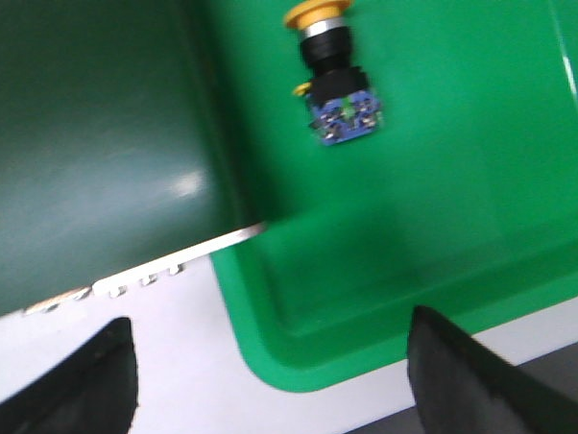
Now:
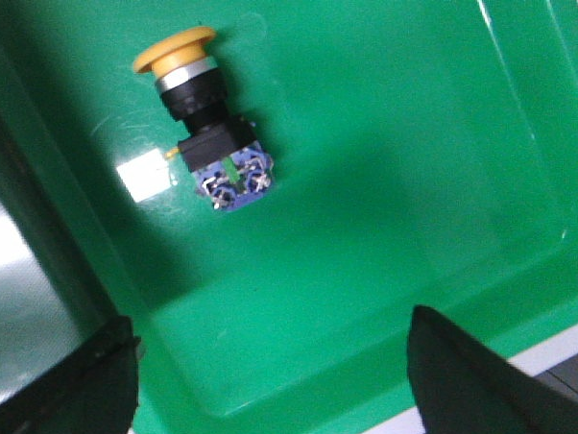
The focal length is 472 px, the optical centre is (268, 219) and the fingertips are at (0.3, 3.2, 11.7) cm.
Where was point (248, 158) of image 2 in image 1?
[362, 99]
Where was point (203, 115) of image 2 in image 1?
[330, 63]
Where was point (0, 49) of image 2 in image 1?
out of view
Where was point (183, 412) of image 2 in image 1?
[266, 316]
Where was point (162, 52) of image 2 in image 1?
[310, 7]
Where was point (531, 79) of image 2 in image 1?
out of view
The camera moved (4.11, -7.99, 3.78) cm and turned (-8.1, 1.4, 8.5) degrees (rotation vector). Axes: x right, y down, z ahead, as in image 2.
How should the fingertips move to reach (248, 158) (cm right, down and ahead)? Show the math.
Same point in image 1: (362, 99)
Lens distortion: small
Without the rotation = (362, 99) rotated by (8.1, -1.4, -8.5) degrees = (330, 13)
Parallax in y = 13 - 158 = -145 px
Pixels from centre = 13 - 219 = -206 px
Depth = (focal length · move down - pixels from centre · move ahead) / parallax = (472 · (-7.99) - (-206) · 3.78) / (-145) = (-3771.28 - (-778.68)) / (-145) = -2992.6 / (-145) = 20.6 cm
Right of the camera = (x - centre x) · depth / focal length = (248 - 268) · 20.6 / 472 = -0.9 cm
Down from the camera = (y - centre y) · depth / focal length = (158 - 219) · 20.6 / 472 = -2.7 cm
Offset = (right, down, depth) - fingertips = (-0.9, -2.7, 20.6) - (0.3, 3.2, 11.7) = (-1.2, -5.9, 8.9) cm
Between the fingers? no
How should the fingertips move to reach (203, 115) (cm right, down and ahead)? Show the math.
Same point in image 1: (330, 63)
Lens distortion: small
Without the rotation = (330, 63) rotated by (8.1, -1.4, -8.5) degrees = (292, -22)
Parallax in y = -22 - 115 = -137 px
Pixels from centre = -22 - 219 = -241 px
Depth = (focal length · move down - pixels from centre · move ahead) / parallax = (472 · (-7.99) - (-241) · 3.78) / (-137) = (-3771.28 - (-910.98)) / (-137) = -2860.3 / (-137) = 20.9 cm
Right of the camera = (x - centre x) · depth / focal length = (203 - 268) · 20.9 / 472 = -2.9 cm
Down from the camera = (y - centre y) · depth / focal length = (115 - 219) · 20.9 / 472 = -4.6 cm
Offset = (right, down, depth) - fingertips = (-2.9, -4.6, 20.9) - (0.3, 3.2, 11.7) = (-3.2, -7.8, 9.2) cm
Between the fingers? no
